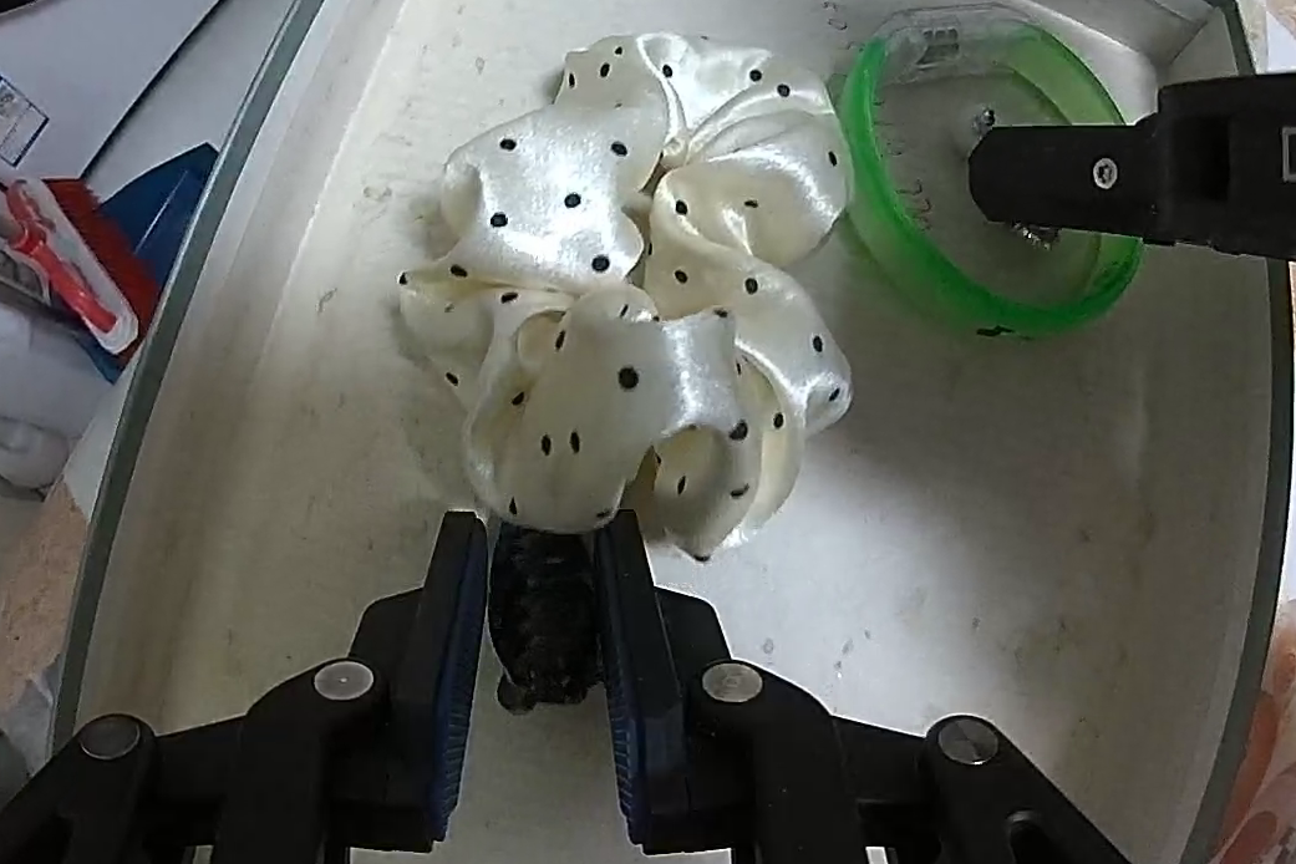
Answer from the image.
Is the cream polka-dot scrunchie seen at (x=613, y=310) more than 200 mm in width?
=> No.
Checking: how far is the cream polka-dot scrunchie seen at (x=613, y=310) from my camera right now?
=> 102 mm.
